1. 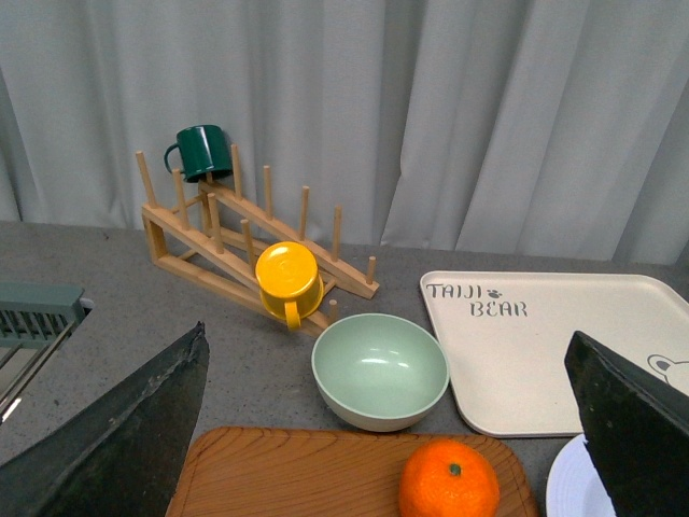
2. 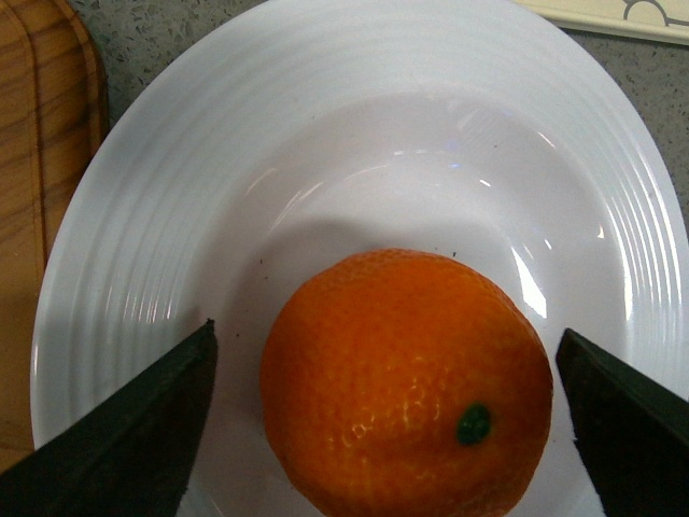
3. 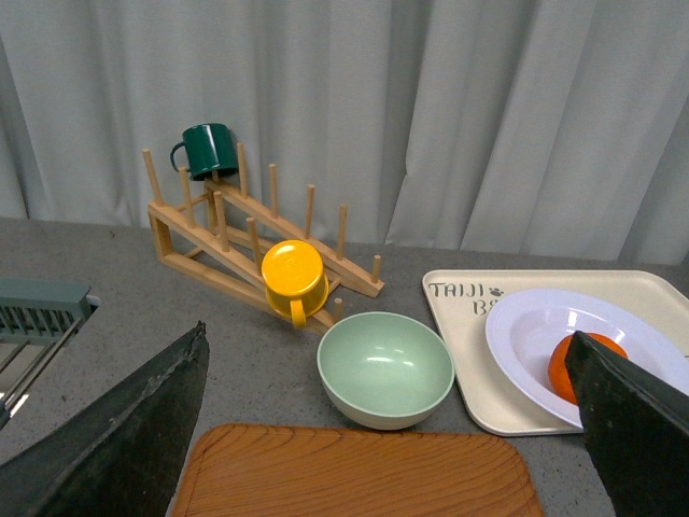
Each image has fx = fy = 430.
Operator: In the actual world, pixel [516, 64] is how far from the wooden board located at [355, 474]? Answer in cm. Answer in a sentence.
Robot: The Euclidean distance from pixel [516, 64] to the wooden board located at [355, 474] measures 54.5 cm.
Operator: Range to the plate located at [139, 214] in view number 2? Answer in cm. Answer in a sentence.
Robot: The plate located at [139, 214] in view number 2 appears at a camera distance of 10.0 cm.
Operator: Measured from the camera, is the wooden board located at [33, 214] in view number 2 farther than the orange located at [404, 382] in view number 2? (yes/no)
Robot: Yes.
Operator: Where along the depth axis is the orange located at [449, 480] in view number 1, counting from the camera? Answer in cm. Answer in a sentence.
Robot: The z-distance from the camera to the orange located at [449, 480] in view number 1 is 30.3 cm.
